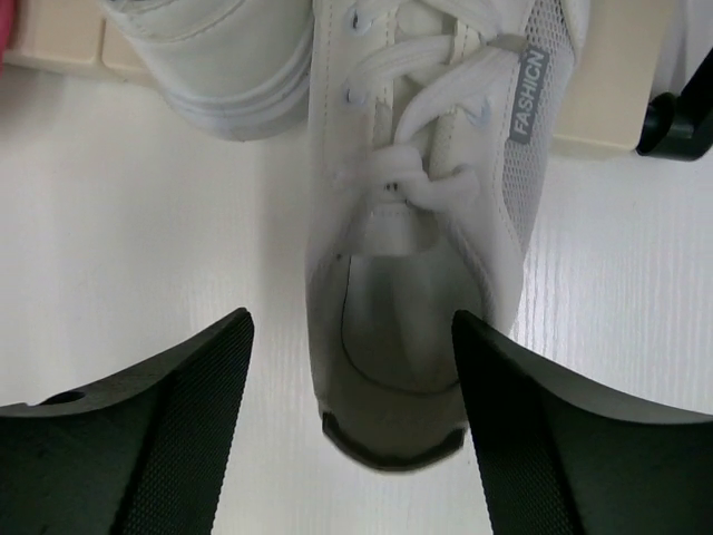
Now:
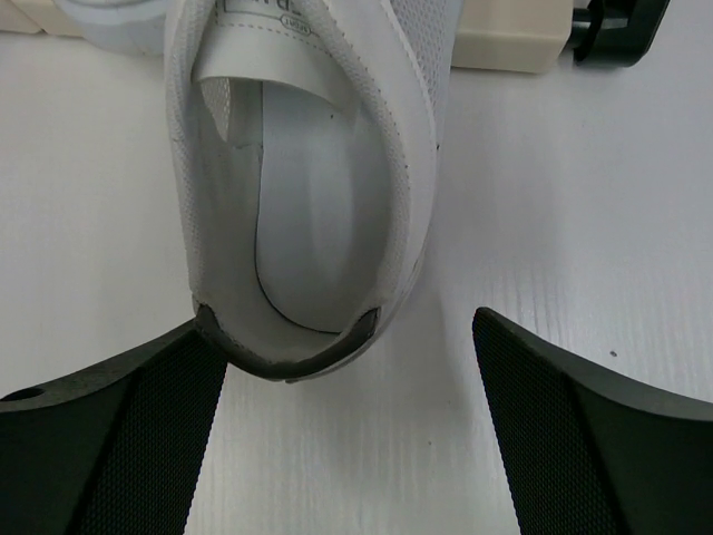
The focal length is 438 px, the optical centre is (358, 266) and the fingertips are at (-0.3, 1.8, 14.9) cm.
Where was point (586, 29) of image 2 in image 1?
[654, 128]
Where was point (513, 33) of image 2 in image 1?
[589, 140]
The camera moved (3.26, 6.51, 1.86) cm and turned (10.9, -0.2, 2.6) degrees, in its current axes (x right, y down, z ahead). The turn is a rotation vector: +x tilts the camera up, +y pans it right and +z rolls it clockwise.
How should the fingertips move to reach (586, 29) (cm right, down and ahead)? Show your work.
In image 1: (654, 128)
Lens distortion: small
Corrected for the turn = (654, 128) rotated by (-10.9, 0.2, -2.6) degrees = (639, 203)
Disparity in y = 203 - 29 = 174 px
Pixels from centre = 203 - 266 = -63 px
Depth = (focal length × move down - pixels from centre × move ahead) / disparity = (438 × 6.51 - (-63) × 1.86) / 174 = (2851.38 - (-117.18)) / 174 = 2968.56 / 174 = 17.1 cm
Right of the camera ≈ 9.0 cm
Down from the camera ≈ -9.4 cm
Offset = (right, down, depth) - fingertips = (9.0, -9.4, 17.1) - (-0.3, 1.8, 14.9) = (9.3, -11.2, 2.2) cm
Would the fingertips close on that exact spot? no
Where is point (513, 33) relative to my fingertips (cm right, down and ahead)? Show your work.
In image 1: (589, 140)
Lens distortion: small
Corrected for the turn = (589, 140) rotated by (-10.9, 0.2, -2.6) degrees = (578, 216)
Disparity in y = 216 - 33 = 183 px
Pixels from centre = 216 - 266 = -50 px
Depth = (focal length × move down - pixels from centre × move ahead) / disparity = (438 × 6.51 - (-50) × 1.86) / 183 = (2851.38 - (-93)) / 183 = 2944.38 / 183 = 16.1 cm
Right of the camera ≈ 5.8 cm
Down from the camera ≈ -8.7 cm
Offset = (right, down, depth) - fingertips = (5.8, -8.7, 16.1) - (-0.3, 1.8, 14.9) = (6.1, -10.5, 1.2) cm
Would the fingertips close on that exact spot? no
